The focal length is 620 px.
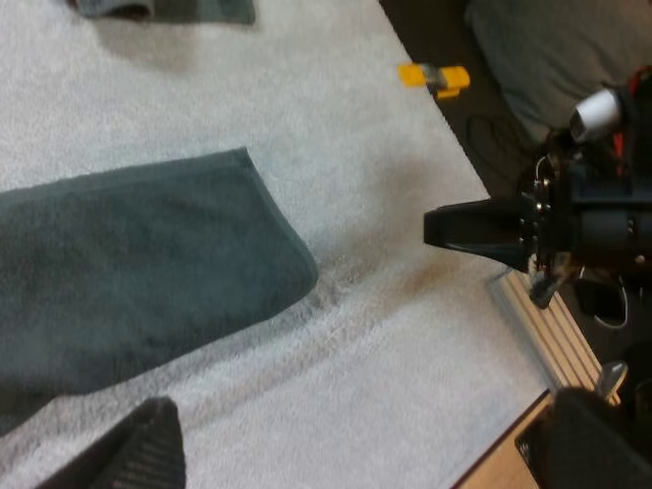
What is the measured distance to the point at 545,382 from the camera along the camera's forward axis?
0.656 m

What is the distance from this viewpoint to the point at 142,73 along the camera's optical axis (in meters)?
0.502

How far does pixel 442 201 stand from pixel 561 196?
0.280 m

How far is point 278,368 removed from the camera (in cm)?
47.4

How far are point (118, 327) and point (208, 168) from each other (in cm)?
15.2

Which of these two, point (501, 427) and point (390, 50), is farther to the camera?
point (390, 50)

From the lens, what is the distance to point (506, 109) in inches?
48.31

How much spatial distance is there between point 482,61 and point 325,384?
37.31 inches

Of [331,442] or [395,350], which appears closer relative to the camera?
[331,442]

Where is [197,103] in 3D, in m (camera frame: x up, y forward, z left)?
(0.128, 0.523, 0.119)

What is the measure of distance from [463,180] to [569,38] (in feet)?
1.959

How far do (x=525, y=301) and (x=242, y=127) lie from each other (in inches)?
13.43

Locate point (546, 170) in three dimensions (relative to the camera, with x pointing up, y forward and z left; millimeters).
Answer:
(161, 1189, -394)

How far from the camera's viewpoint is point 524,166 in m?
1.187

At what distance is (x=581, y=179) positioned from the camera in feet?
1.270

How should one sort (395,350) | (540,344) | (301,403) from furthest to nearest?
1. (540,344)
2. (395,350)
3. (301,403)

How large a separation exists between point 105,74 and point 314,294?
23.7cm

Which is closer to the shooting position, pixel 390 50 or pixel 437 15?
pixel 390 50

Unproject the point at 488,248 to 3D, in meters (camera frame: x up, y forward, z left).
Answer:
(0.005, 0.399, -0.096)

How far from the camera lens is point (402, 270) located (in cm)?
59.3

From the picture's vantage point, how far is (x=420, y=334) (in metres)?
0.575

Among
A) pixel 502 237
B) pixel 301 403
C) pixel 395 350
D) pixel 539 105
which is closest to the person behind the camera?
pixel 502 237

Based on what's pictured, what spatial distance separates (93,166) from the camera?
1.471 feet
